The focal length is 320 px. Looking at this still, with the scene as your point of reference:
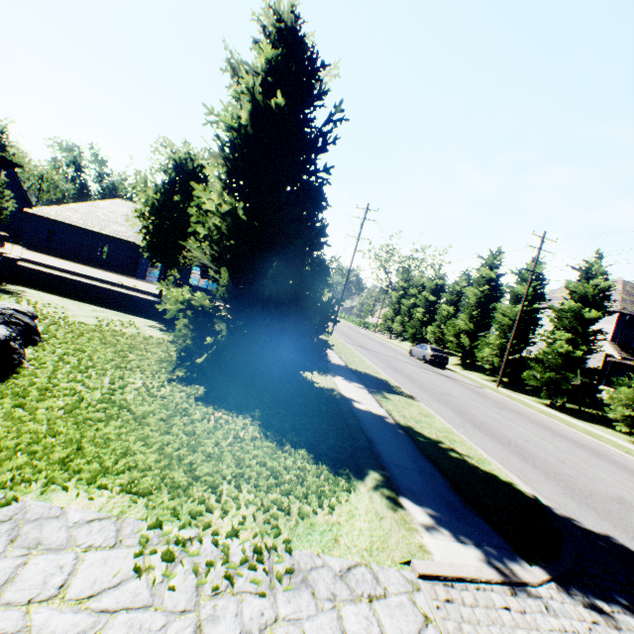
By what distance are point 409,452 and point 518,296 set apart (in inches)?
996

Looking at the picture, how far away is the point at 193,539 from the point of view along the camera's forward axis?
302 centimetres

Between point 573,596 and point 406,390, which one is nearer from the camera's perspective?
point 573,596

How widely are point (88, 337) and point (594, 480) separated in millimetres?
13649

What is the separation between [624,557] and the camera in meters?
4.86

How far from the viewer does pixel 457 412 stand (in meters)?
11.8

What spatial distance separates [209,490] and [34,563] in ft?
5.23

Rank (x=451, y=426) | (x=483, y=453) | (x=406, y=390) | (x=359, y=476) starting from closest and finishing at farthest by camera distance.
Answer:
1. (x=359, y=476)
2. (x=483, y=453)
3. (x=451, y=426)
4. (x=406, y=390)

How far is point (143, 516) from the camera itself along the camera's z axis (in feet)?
10.2

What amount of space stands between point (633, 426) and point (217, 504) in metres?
21.5

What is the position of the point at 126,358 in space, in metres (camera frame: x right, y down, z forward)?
(-4.43, 0.95, 7.36)

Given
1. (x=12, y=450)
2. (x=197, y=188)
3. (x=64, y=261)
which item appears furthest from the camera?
(x=64, y=261)

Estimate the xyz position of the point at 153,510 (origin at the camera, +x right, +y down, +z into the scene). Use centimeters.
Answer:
(-167, 197, 323)

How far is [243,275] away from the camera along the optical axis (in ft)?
26.4

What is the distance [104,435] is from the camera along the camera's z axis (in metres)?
4.18

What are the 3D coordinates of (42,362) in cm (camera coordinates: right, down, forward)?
(-512, 84, 590)

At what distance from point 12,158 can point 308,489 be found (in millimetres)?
92499

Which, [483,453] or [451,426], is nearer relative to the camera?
[483,453]

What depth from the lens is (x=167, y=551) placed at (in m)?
2.78

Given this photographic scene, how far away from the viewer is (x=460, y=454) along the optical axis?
7.12m

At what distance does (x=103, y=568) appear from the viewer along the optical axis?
252 centimetres

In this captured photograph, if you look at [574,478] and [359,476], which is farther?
[574,478]

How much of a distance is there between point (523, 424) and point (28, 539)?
15358mm
